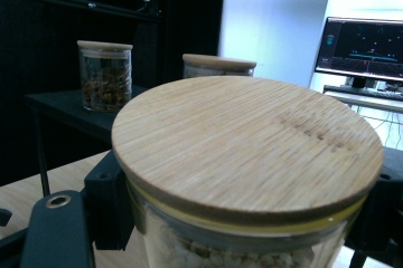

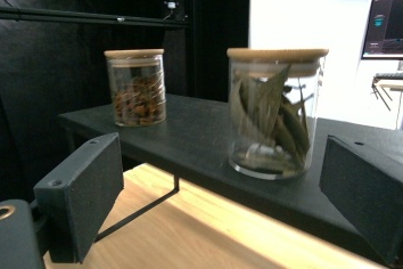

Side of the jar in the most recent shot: right.
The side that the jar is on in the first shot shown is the left.
